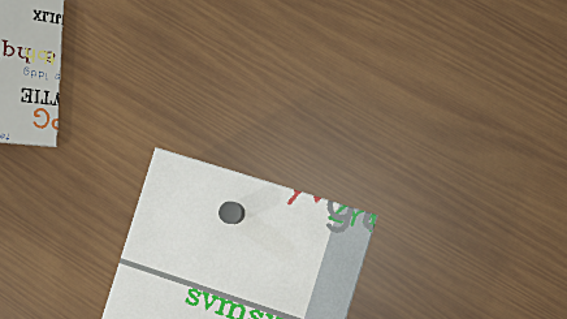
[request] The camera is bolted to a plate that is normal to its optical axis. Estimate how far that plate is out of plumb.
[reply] 82°
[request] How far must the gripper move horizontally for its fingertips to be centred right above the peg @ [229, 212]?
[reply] 3.6 cm
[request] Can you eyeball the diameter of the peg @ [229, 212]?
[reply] 0.7 cm
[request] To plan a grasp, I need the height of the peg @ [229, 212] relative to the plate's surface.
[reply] 0.9 cm
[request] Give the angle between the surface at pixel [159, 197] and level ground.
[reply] 0°
